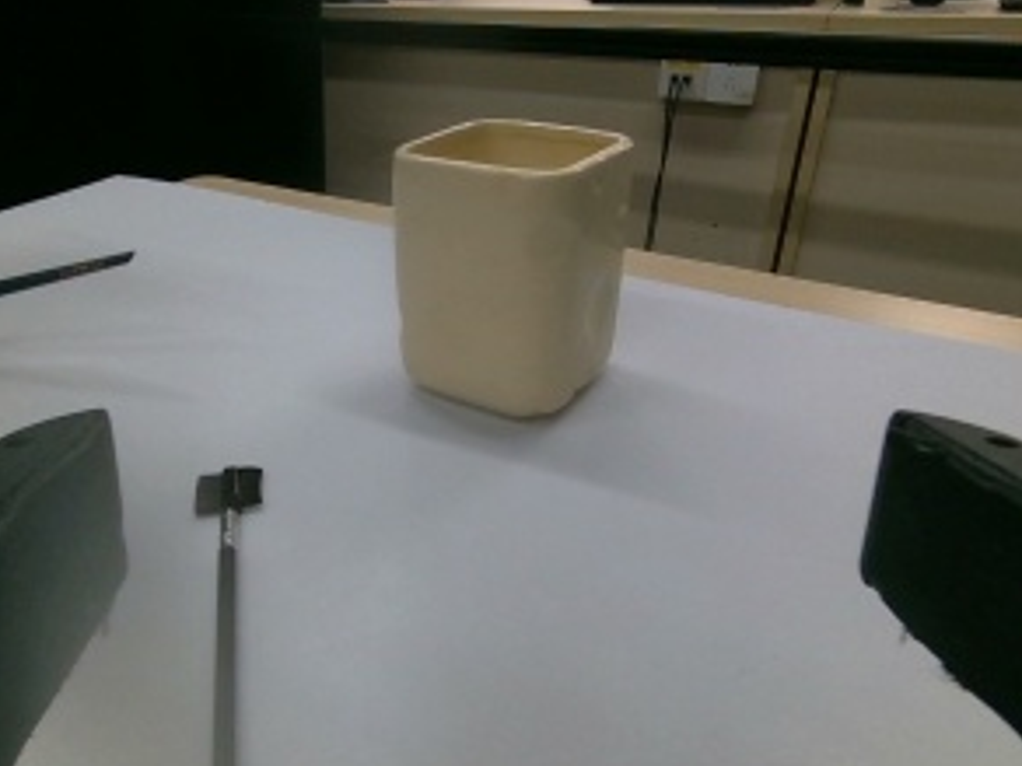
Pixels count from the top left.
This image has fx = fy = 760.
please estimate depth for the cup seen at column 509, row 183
I'd say 27.8 cm.
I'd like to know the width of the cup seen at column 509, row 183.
9.7 cm, roughly.
